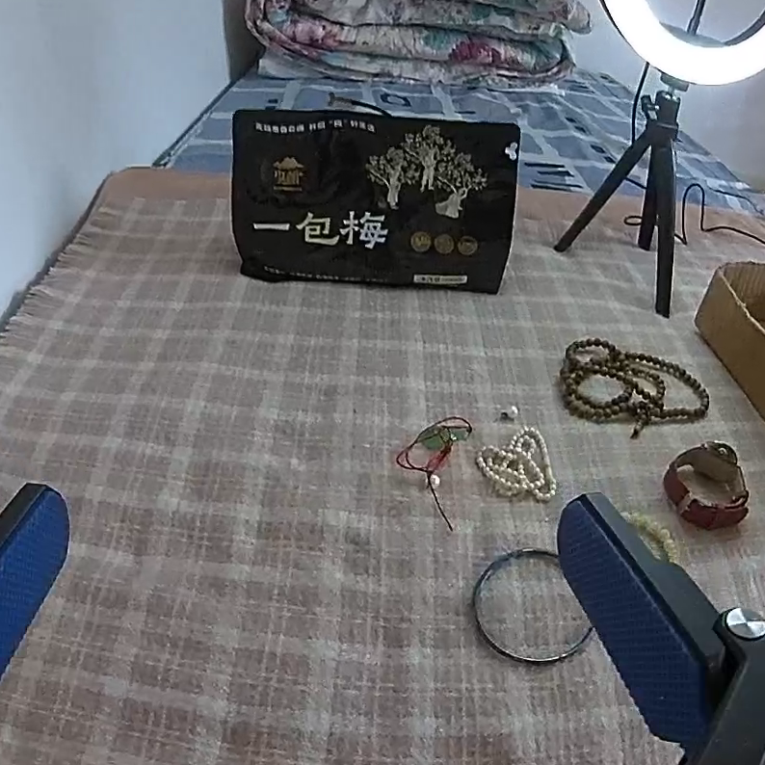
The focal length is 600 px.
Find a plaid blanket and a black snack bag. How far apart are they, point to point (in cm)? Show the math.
Plaid blanket: at (209, 488), depth ≈ 33.7 cm
Black snack bag: at (378, 209), depth ≈ 48.8 cm
Gap across the image ≈ 22.5 cm
Depth gap = 48.8 − 33.7 = 15.1 cm
Straight-line distance = √(gap across the image² + depth gap²) = √(22.5² + 15.1²) = 27.1 cm
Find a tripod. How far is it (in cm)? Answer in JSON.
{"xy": [663, 165], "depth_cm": 46.1}
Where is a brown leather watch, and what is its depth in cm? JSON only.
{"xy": [705, 484], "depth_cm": 32.1}
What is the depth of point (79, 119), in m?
0.59
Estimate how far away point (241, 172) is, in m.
0.48
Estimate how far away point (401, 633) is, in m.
0.26
